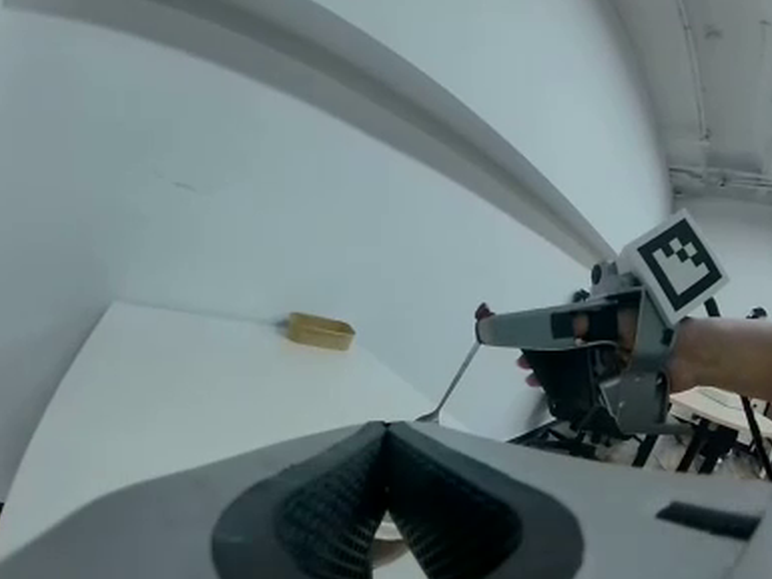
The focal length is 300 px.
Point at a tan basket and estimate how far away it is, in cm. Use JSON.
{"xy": [307, 329], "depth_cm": 71.1}
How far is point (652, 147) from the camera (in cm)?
227.3
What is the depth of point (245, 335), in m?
0.65
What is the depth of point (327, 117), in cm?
76.2
